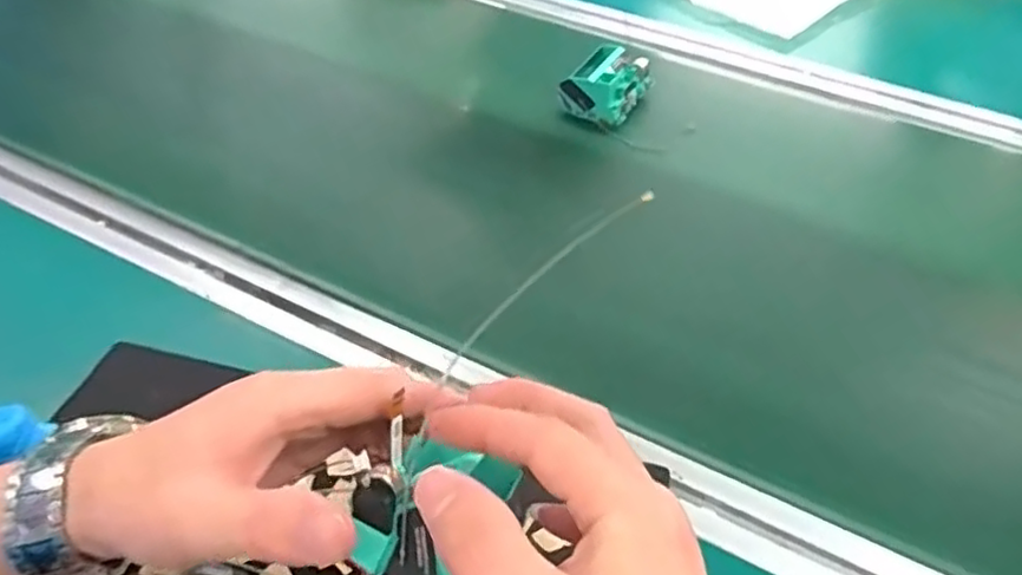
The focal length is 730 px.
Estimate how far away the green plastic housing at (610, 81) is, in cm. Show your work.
Endpoints: (625, 47), (572, 116)
Actual size ≈ 7.4 cm
Apparent size = √((625 − 572)² + (116 − 47)²) = 87 px
Distance = focal length × actual size / apparent size = 730 × 7.4 / 87 = 62.1 cm
